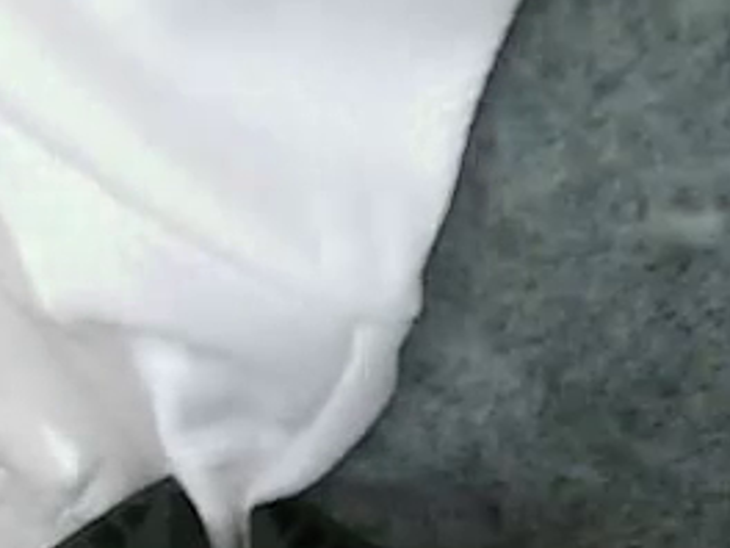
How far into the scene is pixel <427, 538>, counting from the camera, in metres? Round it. 0.12 metres
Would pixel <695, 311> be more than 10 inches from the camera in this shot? no
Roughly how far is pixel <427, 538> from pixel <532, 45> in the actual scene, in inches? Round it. 2 inches
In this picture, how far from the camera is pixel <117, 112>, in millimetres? 104 millimetres
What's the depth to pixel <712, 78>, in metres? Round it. 0.11 metres
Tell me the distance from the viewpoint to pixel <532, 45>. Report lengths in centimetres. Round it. 11 centimetres
